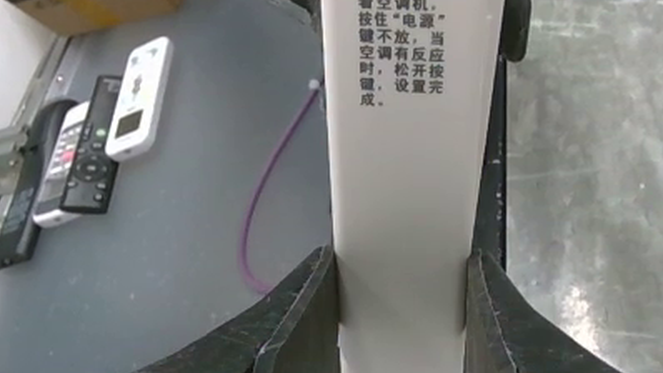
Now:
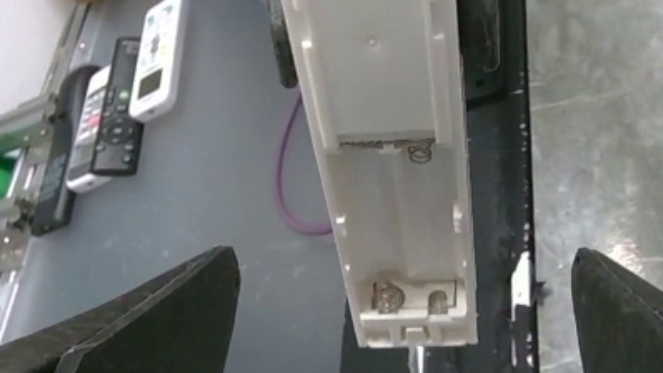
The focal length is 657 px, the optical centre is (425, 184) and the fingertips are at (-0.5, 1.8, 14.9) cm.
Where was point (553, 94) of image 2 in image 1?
[530, 166]
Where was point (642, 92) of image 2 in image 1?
[613, 171]
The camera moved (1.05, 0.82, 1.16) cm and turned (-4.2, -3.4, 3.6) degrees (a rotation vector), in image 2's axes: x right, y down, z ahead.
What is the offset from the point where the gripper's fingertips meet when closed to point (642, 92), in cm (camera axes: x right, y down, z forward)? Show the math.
Same point in image 1: (613, 171)
Lens distortion: small
Corrected for the turn = (613, 171) rotated by (4.2, 3.4, -3.6) degrees = (654, 109)
Parallax in y = 109 - 92 = 17 px
Pixels from centre = 109 - 184 = -75 px
Depth = (focal length * move down - pixels from centre * move ahead) / parallax = (657 * 0.82 - (-75) * 1.16) / 17 = (538.74 - (-87)) / 17 = 625.74 / 17 = 36.8 cm
Right of the camera = (x - centre x) * depth / focal length = (642 - 425) * 36.8 / 657 = 12.2 cm
Down from the camera = (y - centre y) * depth / focal length = (92 - 184) * 36.8 / 657 = -5.2 cm
From the fingertips = (right, down, depth) - fingertips = (12.2, -5.2, 36.8) - (-0.5, 1.8, 14.9) = (12.7, -7.0, 21.9) cm
Between the fingers? no
